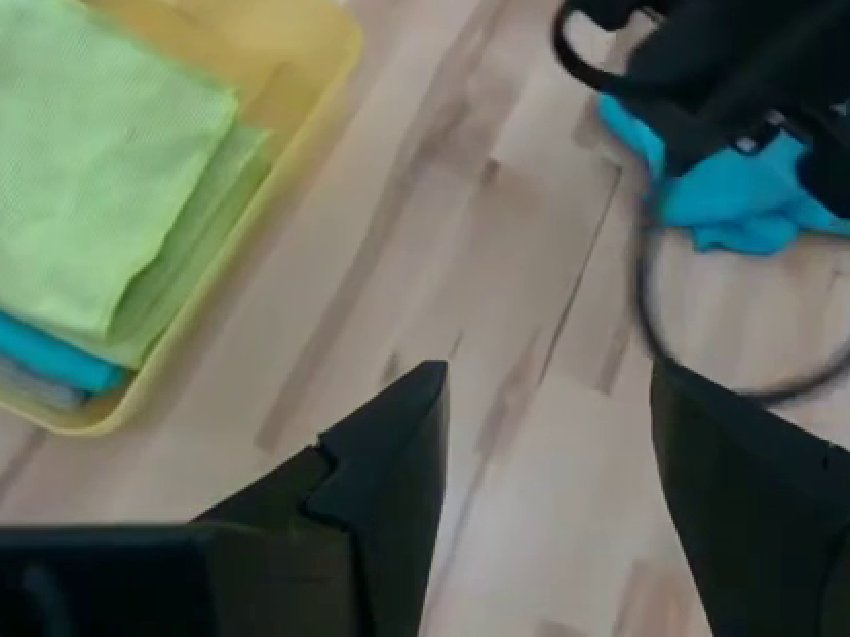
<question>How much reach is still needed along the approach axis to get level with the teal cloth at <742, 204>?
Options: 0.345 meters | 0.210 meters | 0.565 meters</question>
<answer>0.345 meters</answer>
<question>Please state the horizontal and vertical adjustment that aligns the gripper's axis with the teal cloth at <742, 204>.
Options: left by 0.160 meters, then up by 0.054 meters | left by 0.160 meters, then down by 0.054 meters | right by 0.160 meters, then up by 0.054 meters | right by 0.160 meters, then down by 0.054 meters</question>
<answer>right by 0.160 meters, then down by 0.054 meters</answer>
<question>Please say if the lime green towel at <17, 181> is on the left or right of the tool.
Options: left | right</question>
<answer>left</answer>
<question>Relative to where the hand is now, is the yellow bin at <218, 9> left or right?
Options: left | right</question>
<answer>left</answer>
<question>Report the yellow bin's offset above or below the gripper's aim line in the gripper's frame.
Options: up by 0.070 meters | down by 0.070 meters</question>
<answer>up by 0.070 meters</answer>
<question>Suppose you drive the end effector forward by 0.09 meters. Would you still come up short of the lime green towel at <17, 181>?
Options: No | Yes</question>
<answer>Yes</answer>
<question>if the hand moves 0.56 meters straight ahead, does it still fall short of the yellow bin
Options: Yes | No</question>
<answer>No</answer>
